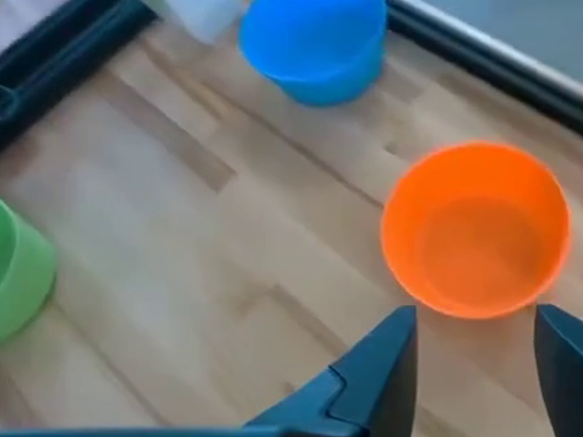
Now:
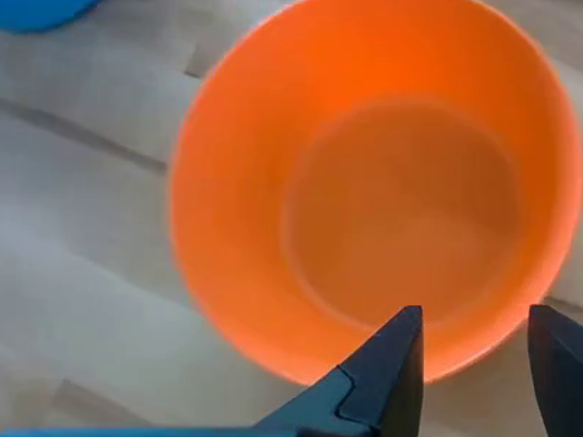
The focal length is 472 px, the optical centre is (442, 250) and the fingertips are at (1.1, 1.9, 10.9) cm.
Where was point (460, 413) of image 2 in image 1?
[476, 349]
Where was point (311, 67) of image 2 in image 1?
[459, 170]
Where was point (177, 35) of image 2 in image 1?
[384, 128]
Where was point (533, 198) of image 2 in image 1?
[543, 259]
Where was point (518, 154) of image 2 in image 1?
[542, 237]
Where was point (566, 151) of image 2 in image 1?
[562, 240]
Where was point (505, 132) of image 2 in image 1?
[538, 225]
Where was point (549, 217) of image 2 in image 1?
[548, 266]
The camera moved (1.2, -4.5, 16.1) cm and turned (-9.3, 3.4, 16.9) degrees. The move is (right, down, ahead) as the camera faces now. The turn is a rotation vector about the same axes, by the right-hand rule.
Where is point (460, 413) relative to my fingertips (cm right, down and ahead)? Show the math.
Same point in image 1: (476, 349)
Lens distortion: small
Without the rotation = (476, 349) rotated by (9.3, -3.4, -16.9) degrees = (463, 262)
Disparity in y = 262 - 413 = -151 px
Pixels from centre = 262 - 250 = 12 px
Depth = (focal length · move down - pixels from centre · move ahead) / disparity = (472 · (-4.5) - 12 · 16.1) / (-151) = (-2124 - 193.2) / (-151) = -2317.2 / (-151) = 15.3 cm
Right of the camera = (x - centre x) · depth / focal length = (460 - 442) · 15.3 / 472 = 0.6 cm
Down from the camera = (y - centre y) · depth / focal length = (413 - 250) · 15.3 / 472 = 5.3 cm
From the fingertips = (right, down, depth) - fingertips = (0.6, 5.3, 15.3) - (1.1, 1.9, 10.9) = (-0.5, 3.4, 4.4) cm
Between the fingers? no
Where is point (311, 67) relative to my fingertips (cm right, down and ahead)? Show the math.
Same point in image 1: (459, 170)
Lens distortion: small
Without the rotation = (459, 170) rotated by (9.3, -3.4, -16.9) degrees = (395, 92)
Disparity in x = 395 - 311 = 84 px
Pixels from centre = 395 - 442 = -47 px
Depth = (focal length · move right - pixels from centre · move ahead) / disparity = (472 · 1.2 - (-47) · 16.1) / 84 = (566.4 - (-756.7)) / 84 = 1323.1 / 84 = 15.8 cm
Right of the camera = (x - centre x) · depth / focal length = (311 - 442) · 15.8 / 472 = -4.4 cm
Down from the camera = (y - centre y) · depth / focal length = (67 - 250) · 15.8 / 472 = -6.1 cm
From the fingertips = (right, down, depth) - fingertips = (-4.4, -6.1, 15.8) - (1.1, 1.9, 10.9) = (-5.5, -8.0, 4.9) cm
Between the fingers? no
